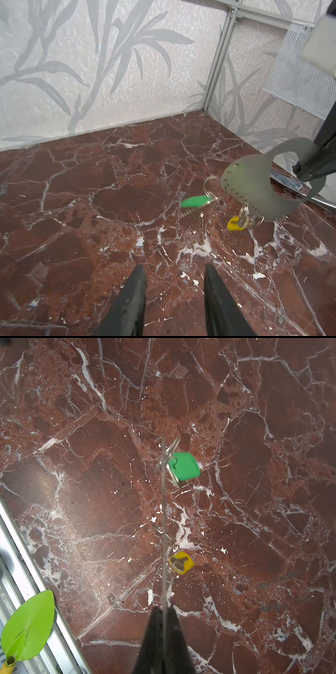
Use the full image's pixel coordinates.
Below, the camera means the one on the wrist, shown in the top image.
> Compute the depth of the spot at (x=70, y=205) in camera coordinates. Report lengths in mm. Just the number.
404
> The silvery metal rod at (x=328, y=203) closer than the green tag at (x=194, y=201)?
No.
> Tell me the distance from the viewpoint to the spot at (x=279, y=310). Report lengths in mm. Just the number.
332
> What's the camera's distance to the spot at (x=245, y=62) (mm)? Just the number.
729
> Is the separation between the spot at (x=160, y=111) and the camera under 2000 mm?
Yes.
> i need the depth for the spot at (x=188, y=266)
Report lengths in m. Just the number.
0.358
